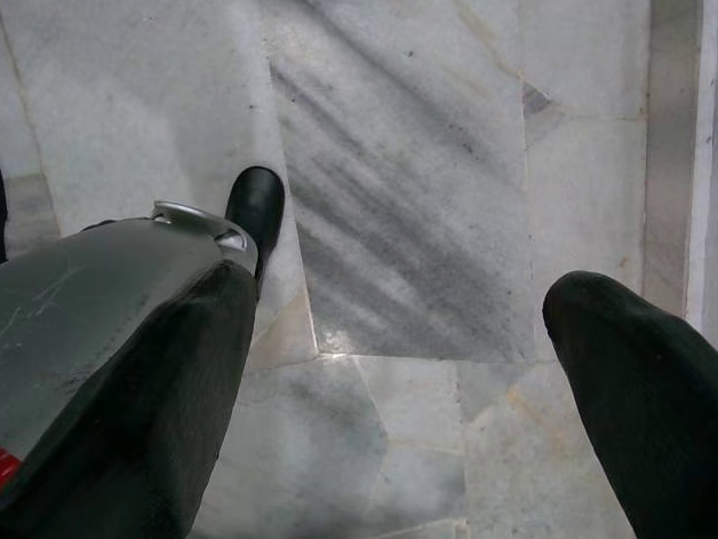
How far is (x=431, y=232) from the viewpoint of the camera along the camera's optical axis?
62.6 cm

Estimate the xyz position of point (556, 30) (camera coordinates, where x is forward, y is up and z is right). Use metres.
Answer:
(0.582, 0.303, 0.250)

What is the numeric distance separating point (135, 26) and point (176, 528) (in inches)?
24.03

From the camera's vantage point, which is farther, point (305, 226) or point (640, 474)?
point (305, 226)

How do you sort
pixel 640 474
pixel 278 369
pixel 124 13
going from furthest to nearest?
1. pixel 278 369
2. pixel 124 13
3. pixel 640 474

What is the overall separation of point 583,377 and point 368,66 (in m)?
0.56

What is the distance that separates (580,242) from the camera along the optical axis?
2.121 ft

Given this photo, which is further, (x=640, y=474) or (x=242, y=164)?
(x=242, y=164)

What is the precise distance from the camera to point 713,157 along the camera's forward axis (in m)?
0.54

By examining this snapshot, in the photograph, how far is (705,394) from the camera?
6.0 cm

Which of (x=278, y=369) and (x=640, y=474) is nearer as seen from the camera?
(x=640, y=474)

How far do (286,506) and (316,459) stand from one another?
88 mm

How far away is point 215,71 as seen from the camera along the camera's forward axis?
21.78 inches

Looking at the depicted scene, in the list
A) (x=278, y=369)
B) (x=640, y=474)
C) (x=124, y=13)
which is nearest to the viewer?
(x=640, y=474)

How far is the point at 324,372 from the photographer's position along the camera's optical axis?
0.65 meters

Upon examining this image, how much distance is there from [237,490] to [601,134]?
0.71 metres

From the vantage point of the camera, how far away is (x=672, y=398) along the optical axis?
6.4cm

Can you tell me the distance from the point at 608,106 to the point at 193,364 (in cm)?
68.6

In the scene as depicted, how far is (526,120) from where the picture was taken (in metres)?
0.60

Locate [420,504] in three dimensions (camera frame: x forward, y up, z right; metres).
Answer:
(0.710, -0.360, 0.094)

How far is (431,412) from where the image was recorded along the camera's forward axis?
2.223 ft

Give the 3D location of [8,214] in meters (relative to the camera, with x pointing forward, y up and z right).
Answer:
(0.563, 0.067, -0.427)

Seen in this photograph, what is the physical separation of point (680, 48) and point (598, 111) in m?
0.10
